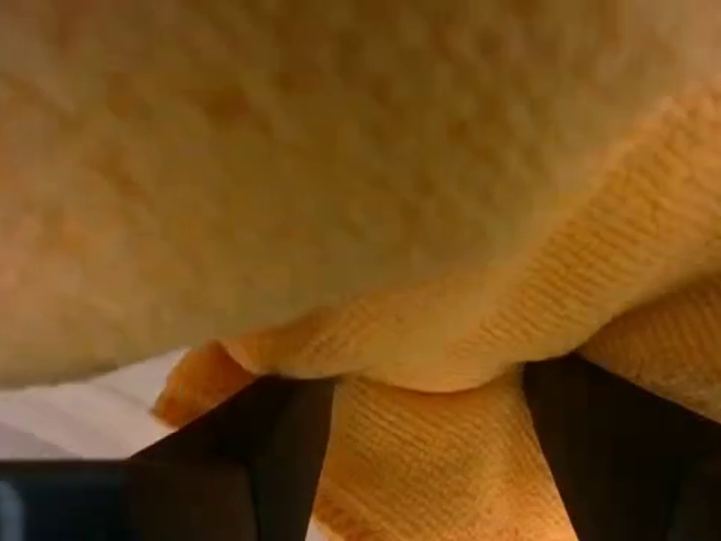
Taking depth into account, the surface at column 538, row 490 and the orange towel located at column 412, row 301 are 6.3 cm apart.
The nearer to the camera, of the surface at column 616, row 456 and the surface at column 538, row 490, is the surface at column 616, row 456.
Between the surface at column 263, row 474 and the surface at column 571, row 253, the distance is 5.8 cm.
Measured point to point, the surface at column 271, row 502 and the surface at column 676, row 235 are 7.4 cm apart.
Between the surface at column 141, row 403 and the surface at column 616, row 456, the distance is 12.5 cm.
